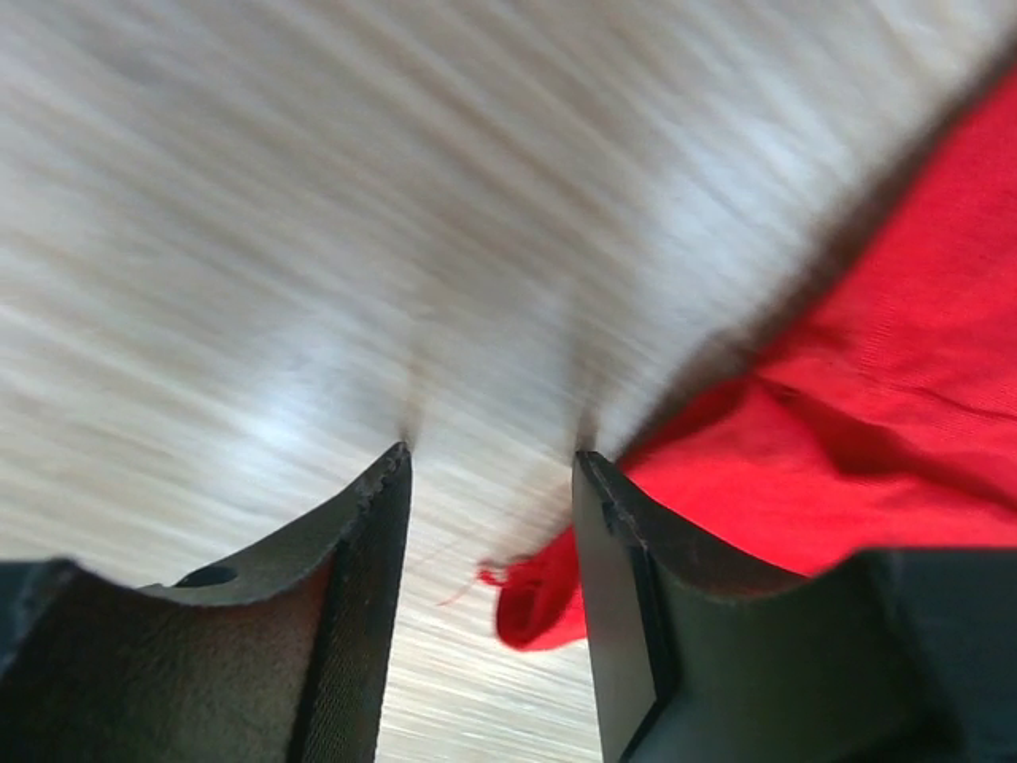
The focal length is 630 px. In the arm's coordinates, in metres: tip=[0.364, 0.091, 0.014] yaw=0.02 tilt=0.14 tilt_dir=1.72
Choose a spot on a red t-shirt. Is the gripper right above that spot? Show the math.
Red t-shirt: at (533, 593)
Going straight down, the gripper lands at: (496, 452)
Gap right in the image ≈ 0.011 m
Gap up in the image ≈ -0.053 m
Image right, in the arm's axes = (cos(yaw), sin(yaw)) = (cos(0.02), sin(0.02)) = (1.000, 0.020)
Image up, in the arm's axes = (-sin(yaw), cos(yaw)) = (-0.020, 1.000)
Move = gap right × image right + gap up × image up = 0.011 × (1.000, 0.020) + (-0.053) × (-0.020, 1.000) = (0.012, -0.053) m
Target = tip + move = (0.364, 0.091) + (0.012, -0.053) = (0.376, 0.038) m
Length of the move = √(0.012² + (-0.053)²) = 0.054 m
Lined up (within 0.02 m)? 0.054 ≥ 0.02, so no
